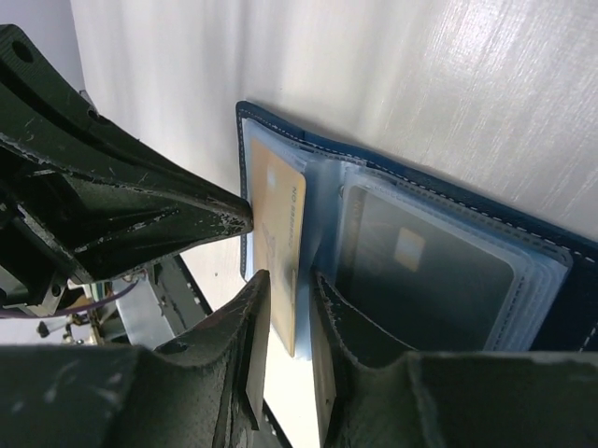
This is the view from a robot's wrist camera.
Is the spot at pixel (551, 84) further away from the camera than the spot at pixel (315, 177)?
No.
What distance separates the spot at pixel (195, 293) from the camera? I need it in metres. No need to be exact. Answer in a sentence.
Seen from the camera, the spot at pixel (195, 293) lies at a depth of 0.33 m.
Tell me the distance between the spot at pixel (315, 177) and the spot at pixel (451, 16). I need it in metres. No need to be exact. Answer in a sentence.
The distance of the spot at pixel (315, 177) from the spot at pixel (451, 16) is about 0.06 m.
Distance from the spot at pixel (195, 293) to the spot at pixel (390, 120)? I need it in metres. No need to be exact. Answer in a sentence.
Measured in 3D, the distance from the spot at pixel (390, 120) to the spot at pixel (195, 293) is 0.27 m.
